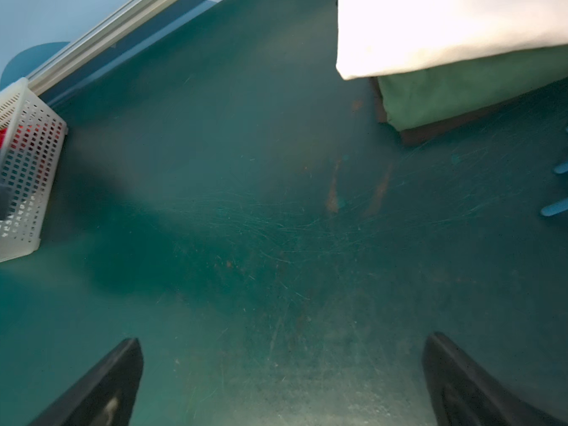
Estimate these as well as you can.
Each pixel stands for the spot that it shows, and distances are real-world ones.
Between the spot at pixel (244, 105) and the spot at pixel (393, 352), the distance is 12 inches.
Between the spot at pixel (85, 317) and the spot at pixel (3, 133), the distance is 19 inches.
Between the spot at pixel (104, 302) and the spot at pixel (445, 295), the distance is 16 inches.
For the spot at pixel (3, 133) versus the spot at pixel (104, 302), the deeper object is the spot at pixel (3, 133).
